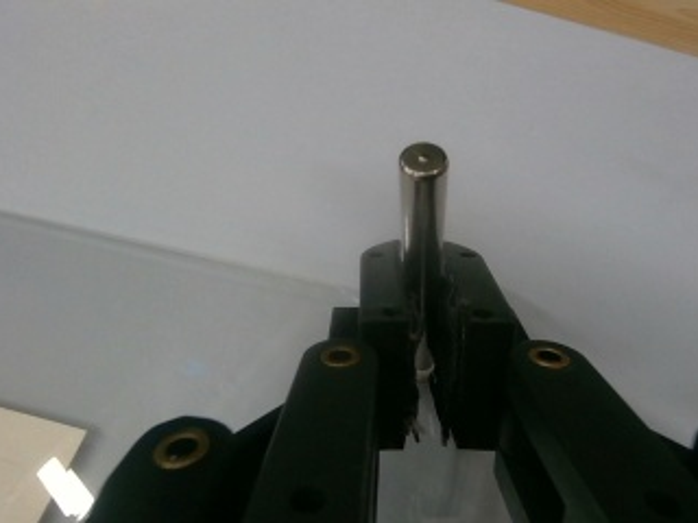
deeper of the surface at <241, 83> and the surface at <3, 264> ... surface at <241, 83>
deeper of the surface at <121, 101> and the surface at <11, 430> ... surface at <121, 101>
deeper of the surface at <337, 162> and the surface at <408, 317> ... surface at <337, 162>
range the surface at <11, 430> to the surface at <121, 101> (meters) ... 0.13
